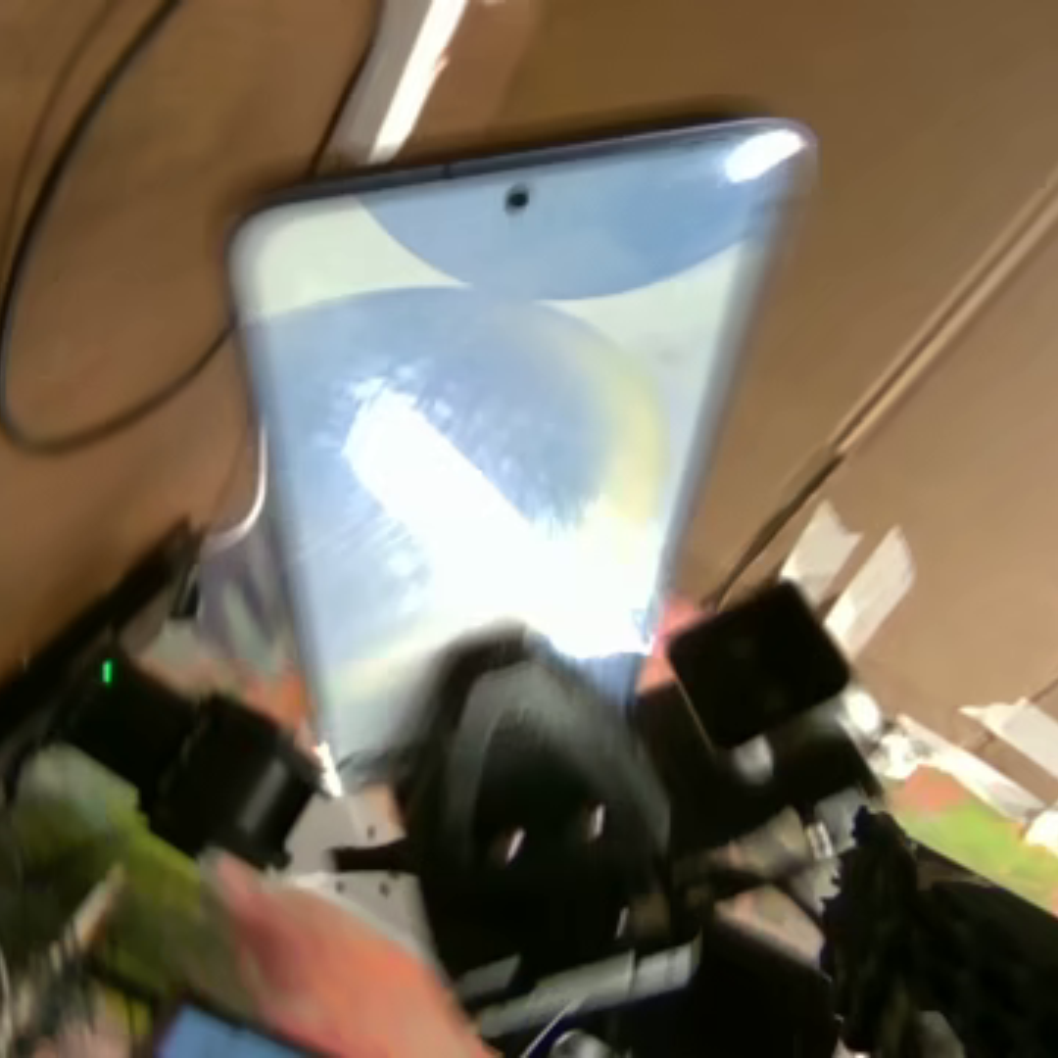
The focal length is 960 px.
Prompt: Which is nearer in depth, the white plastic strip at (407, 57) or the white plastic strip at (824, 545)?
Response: white plastic strip at (407, 57)

